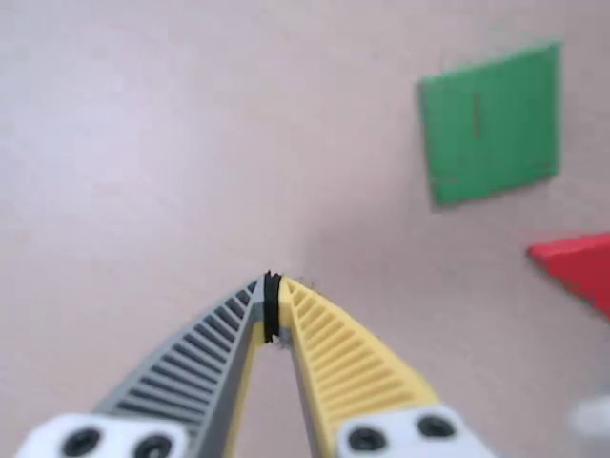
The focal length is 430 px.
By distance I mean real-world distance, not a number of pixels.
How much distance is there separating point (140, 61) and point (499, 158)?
114 mm

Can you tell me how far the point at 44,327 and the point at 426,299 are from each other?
0.139 metres

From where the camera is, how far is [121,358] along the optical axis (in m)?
0.163

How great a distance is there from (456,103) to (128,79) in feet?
0.327

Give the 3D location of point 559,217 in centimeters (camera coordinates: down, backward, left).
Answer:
(-0.2, -14.6, -8.8)

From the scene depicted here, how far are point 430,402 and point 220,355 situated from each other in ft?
0.139

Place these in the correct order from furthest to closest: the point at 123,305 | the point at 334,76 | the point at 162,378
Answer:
the point at 123,305 → the point at 334,76 → the point at 162,378

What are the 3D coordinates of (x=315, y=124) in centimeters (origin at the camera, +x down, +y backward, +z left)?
(-3.2, -13.9, -0.7)

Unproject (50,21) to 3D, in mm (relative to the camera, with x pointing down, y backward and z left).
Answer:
(-61, -130, 73)

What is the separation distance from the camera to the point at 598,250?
14.3 cm

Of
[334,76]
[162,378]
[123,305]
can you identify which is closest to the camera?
[162,378]

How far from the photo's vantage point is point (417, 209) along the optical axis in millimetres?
145

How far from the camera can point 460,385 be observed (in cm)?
16.3

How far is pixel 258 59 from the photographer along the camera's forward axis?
133 mm

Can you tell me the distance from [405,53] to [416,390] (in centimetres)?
9.6

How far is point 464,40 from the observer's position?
0.130 m

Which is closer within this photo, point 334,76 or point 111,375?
point 334,76

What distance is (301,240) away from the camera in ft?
0.481

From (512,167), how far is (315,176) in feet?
0.200

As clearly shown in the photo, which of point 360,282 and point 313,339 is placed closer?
point 313,339

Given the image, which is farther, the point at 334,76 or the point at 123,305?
the point at 123,305

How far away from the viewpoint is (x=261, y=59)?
133 millimetres

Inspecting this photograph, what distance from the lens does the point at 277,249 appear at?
0.484 feet
